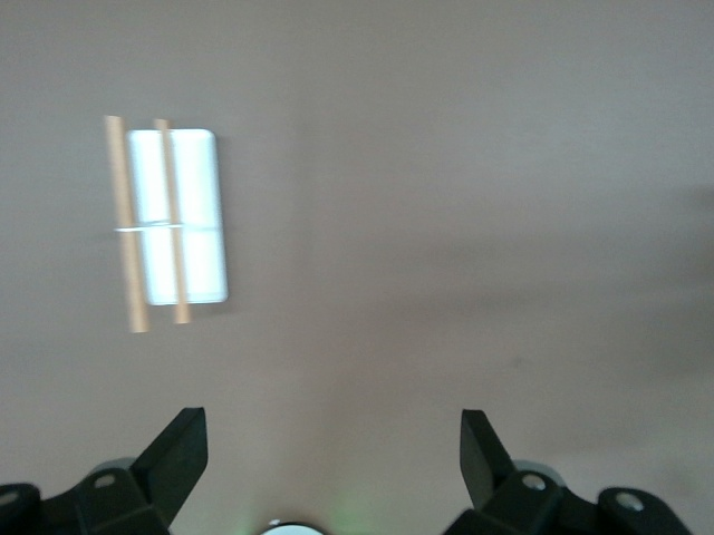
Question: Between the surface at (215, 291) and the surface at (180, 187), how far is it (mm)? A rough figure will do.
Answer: 153

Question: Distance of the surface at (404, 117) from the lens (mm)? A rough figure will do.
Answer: 610

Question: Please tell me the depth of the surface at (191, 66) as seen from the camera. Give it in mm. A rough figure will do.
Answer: 574

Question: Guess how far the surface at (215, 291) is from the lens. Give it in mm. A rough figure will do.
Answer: 624

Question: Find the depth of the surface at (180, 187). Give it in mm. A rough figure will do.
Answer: 596

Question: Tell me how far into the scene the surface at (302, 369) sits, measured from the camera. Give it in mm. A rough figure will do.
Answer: 660

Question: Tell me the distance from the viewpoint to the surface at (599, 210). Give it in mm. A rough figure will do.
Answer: 659

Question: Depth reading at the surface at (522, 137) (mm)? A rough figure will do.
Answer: 630

